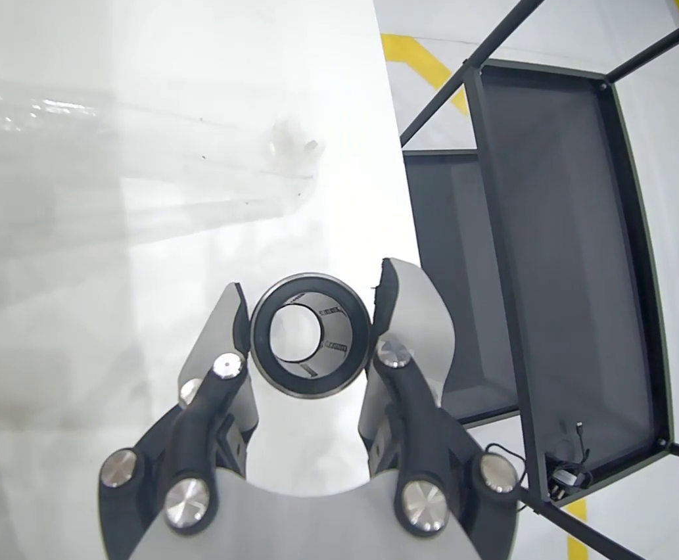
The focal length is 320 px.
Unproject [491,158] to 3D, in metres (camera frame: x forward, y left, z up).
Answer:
(0.556, -0.263, 0.213)

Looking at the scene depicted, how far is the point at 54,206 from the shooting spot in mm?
190

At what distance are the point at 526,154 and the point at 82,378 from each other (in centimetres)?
72.1

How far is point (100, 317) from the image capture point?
19.6cm

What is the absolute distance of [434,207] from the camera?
0.967m

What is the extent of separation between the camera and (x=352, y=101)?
0.869ft

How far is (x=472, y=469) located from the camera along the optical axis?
70 millimetres

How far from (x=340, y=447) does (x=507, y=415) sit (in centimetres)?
93.0

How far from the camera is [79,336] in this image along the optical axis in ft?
0.626

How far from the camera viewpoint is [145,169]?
0.210 m

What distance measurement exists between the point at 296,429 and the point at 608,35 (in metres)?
2.144

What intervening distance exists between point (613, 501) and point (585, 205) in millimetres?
1278

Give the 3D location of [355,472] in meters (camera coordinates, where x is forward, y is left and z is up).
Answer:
(0.245, -0.012, -0.155)

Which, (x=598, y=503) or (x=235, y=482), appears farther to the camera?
(x=598, y=503)

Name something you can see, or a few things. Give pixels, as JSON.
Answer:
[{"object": "dark metal ring", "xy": [309, 337]}]

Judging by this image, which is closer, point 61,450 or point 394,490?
point 394,490

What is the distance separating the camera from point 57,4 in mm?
195

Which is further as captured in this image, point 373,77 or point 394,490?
point 373,77
